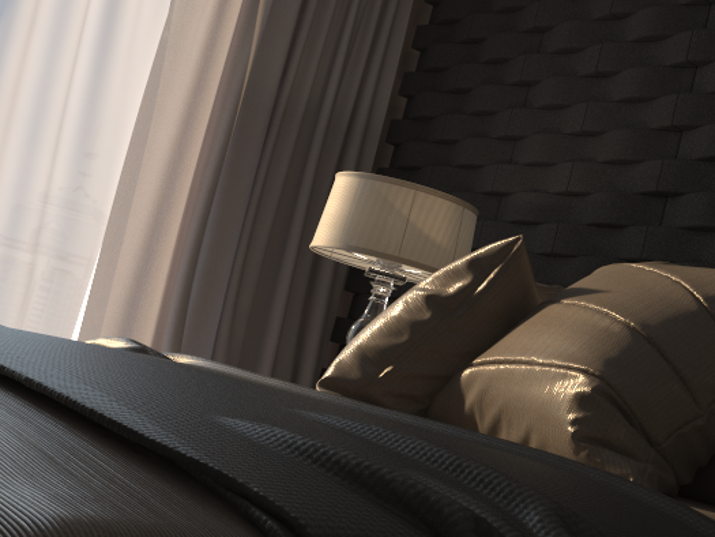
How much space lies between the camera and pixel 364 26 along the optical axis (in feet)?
15.7

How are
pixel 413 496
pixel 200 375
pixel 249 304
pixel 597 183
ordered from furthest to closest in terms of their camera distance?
pixel 249 304 → pixel 597 183 → pixel 200 375 → pixel 413 496

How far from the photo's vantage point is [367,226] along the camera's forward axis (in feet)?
10.9

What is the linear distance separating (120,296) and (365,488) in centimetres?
342

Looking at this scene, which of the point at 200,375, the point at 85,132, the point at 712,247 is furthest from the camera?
the point at 85,132

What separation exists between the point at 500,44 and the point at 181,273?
136cm

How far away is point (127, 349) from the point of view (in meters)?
2.12

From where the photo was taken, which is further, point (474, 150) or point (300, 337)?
point (300, 337)

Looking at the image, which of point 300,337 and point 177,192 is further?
point 300,337

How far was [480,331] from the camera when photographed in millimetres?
2148

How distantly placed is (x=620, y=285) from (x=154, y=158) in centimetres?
258

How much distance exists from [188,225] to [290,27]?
2.73 ft

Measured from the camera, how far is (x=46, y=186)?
406cm

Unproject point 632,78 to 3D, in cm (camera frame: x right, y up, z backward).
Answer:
(83, 57, -353)

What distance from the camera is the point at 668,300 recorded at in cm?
188

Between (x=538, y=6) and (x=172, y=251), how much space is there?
1.52 metres

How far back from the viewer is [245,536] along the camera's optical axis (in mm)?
799

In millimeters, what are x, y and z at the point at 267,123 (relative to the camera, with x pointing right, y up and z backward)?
(-325, 533, -4461)

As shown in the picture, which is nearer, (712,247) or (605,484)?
(605,484)

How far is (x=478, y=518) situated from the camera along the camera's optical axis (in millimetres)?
868

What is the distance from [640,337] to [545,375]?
0.53 feet

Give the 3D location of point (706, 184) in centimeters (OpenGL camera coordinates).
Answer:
(95, 23, -320)

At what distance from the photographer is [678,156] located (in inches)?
131
